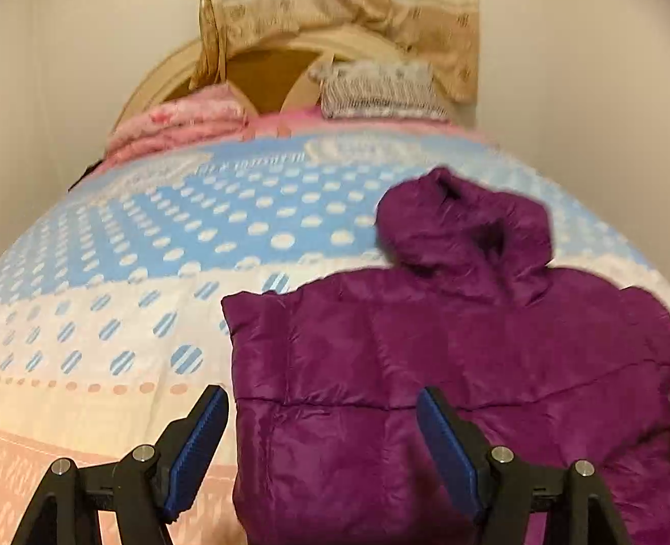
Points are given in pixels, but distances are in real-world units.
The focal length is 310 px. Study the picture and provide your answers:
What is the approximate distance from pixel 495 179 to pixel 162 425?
27.54 inches

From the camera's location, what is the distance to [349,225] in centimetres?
41.1

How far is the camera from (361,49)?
47.96 inches

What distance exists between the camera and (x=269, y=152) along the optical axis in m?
0.736

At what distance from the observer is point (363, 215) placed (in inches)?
17.05

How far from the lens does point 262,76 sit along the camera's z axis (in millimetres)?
1261

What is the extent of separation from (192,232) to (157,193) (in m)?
0.252

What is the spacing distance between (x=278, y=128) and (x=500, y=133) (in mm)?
1307

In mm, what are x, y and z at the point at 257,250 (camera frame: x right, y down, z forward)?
(-92, -27, 365)

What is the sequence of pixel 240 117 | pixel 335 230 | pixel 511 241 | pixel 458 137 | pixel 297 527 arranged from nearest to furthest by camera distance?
pixel 297 527, pixel 511 241, pixel 335 230, pixel 458 137, pixel 240 117

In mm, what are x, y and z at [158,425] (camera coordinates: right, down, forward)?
(-128, 108, 180)

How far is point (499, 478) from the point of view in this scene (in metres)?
0.058

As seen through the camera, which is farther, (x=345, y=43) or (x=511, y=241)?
(x=345, y=43)

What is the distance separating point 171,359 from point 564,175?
1.980 meters

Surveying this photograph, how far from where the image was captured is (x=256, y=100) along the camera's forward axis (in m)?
1.335

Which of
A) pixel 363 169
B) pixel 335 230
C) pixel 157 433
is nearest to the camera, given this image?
pixel 157 433

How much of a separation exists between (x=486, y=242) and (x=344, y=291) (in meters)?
0.196

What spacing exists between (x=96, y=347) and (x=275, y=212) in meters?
0.303

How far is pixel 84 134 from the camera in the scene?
1.188m

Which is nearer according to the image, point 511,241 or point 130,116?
point 511,241

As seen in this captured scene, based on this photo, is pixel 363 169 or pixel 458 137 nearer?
pixel 363 169

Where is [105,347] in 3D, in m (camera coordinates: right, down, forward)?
(-0.225, 0.068, 0.239)

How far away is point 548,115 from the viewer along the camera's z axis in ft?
4.539
